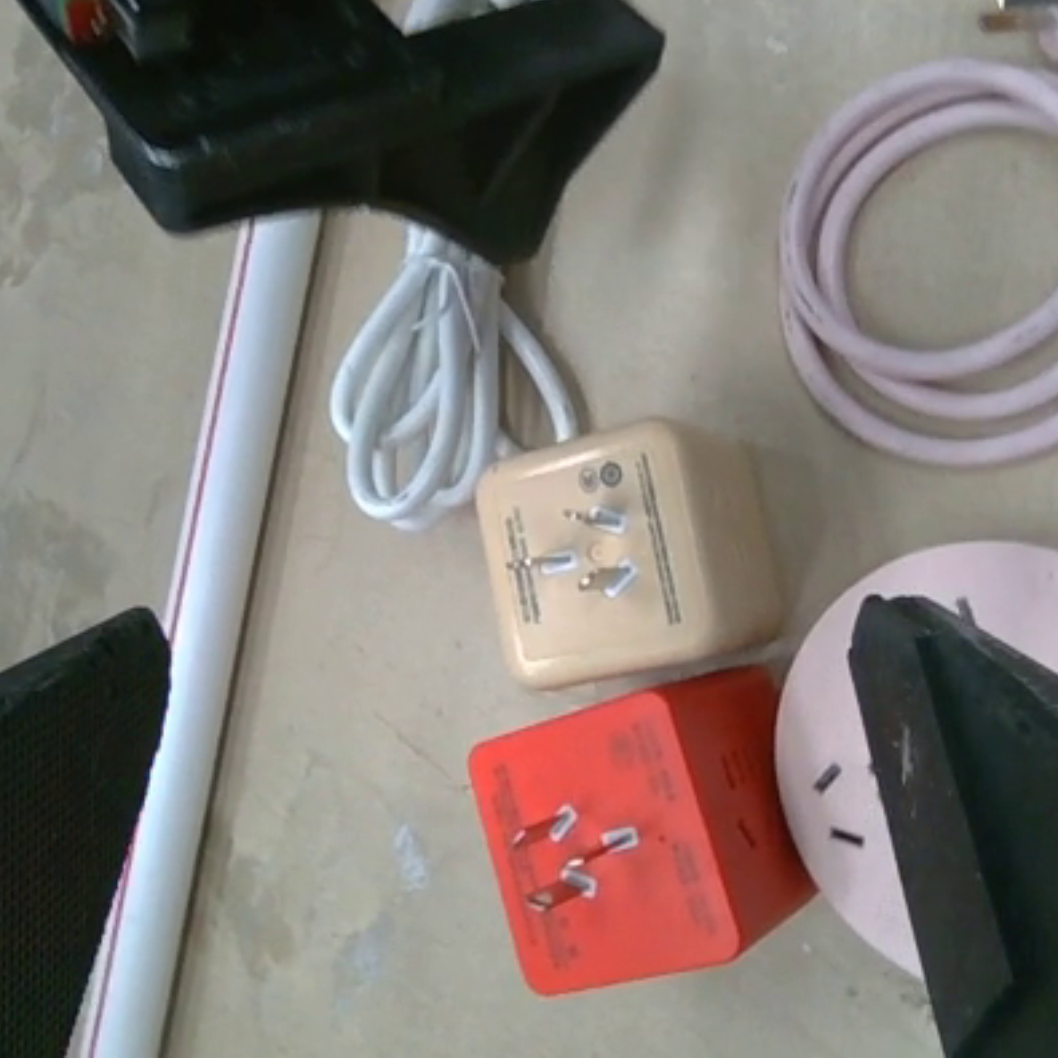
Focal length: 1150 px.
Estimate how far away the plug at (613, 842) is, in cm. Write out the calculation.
Actual span ≈ 6.8 cm
Opposite edges: (497, 870), (776, 804)
Span in pixels = sqrt((776 - 497)^2 + (870 - 804)^2) = 287 px
Depth = focal length * actual span / span in pixels = 1150 * 6.8 / 287 = 27.2 cm
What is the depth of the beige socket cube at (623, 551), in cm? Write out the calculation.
Actual span ≈ 6.9 cm
Opposite edges: (491, 581), (762, 521)
Span in pixels = sqrt((762 - 491)^2 + (581 - 521)^2) = 278 px
Depth = focal length * actual span / span in pixels = 1150 * 6.9 / 278 = 28.5 cm
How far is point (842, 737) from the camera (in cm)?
26.7
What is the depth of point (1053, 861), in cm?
9.9
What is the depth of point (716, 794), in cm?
25.6
